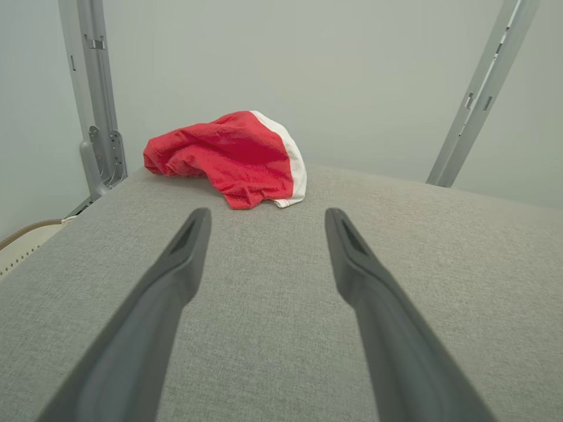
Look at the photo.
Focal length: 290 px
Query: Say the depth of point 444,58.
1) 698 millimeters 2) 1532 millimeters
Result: 1
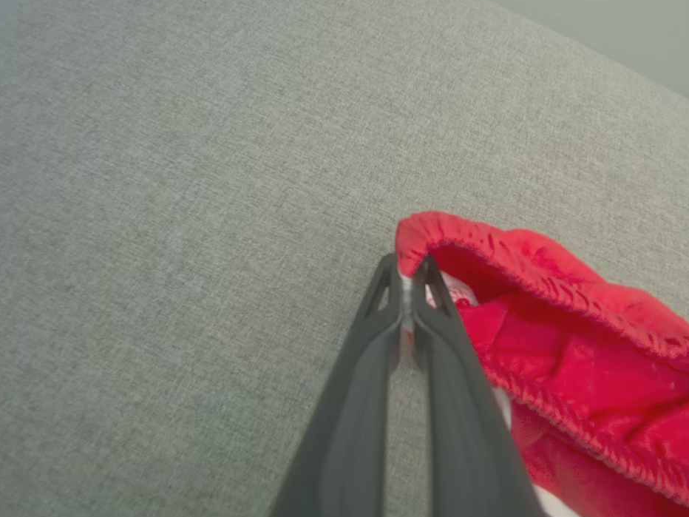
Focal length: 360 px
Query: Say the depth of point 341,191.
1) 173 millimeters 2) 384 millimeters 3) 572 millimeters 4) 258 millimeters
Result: 1
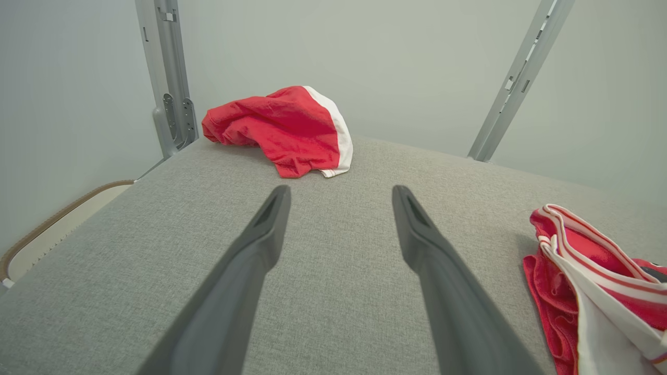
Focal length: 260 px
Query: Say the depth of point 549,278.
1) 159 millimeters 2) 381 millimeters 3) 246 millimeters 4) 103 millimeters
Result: 3
